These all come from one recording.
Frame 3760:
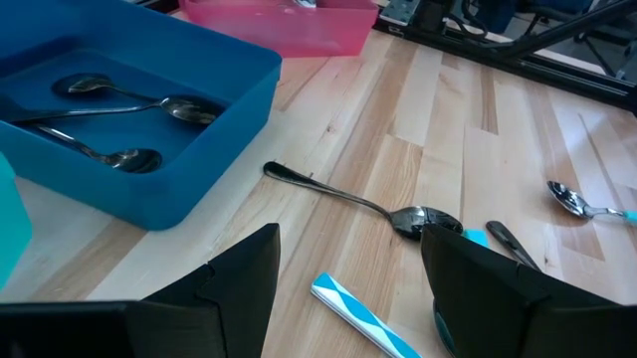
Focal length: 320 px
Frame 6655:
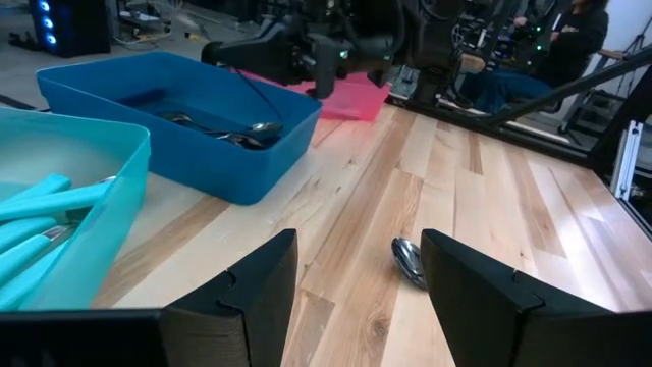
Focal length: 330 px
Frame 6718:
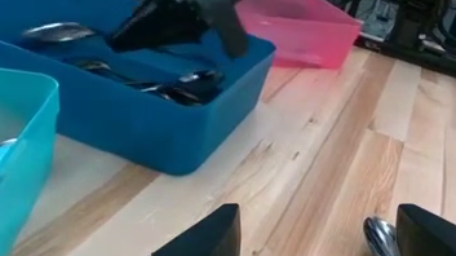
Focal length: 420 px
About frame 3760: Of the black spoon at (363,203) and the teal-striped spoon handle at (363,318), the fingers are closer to the teal-striped spoon handle.
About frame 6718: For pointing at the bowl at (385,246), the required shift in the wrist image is down.
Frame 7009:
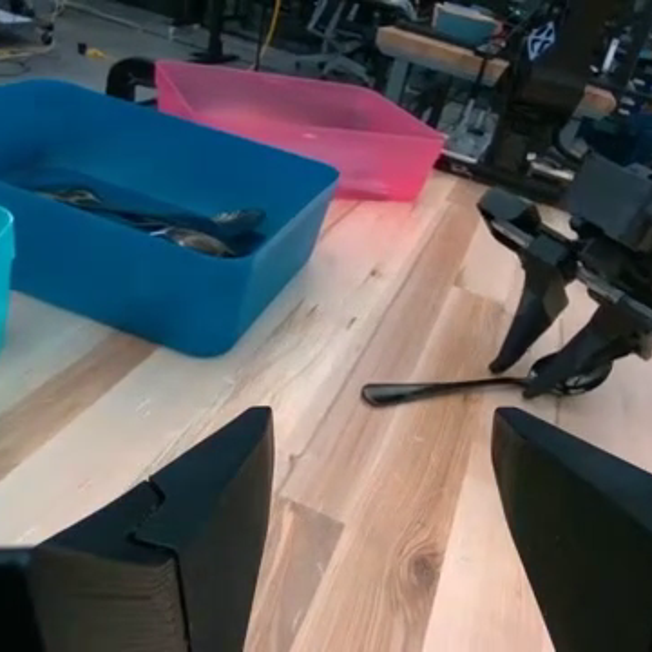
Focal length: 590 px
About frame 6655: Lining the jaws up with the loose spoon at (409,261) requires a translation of 2 inches right and 4 inches down.
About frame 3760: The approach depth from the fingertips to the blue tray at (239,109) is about 6 inches.
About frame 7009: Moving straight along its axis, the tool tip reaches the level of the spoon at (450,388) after 8 inches.
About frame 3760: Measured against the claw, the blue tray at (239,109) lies left.
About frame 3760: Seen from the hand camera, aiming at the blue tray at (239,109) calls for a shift up.
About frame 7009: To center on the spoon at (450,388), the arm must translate right.
